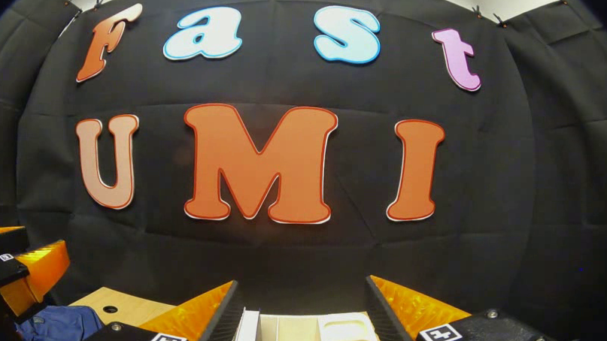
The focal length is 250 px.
I need to know if the surface at <357, 80> is closer than 25 cm to the camera. No.
distance from the surface at <320, 277> to the surface at <357, 80> (cm)? Tell me briefly. The distance is about 60.0 cm.
What is the depth value of the surface at <308, 123> (cm)? Tell me briefly. Roughly 55.0 cm from the viewpoint.
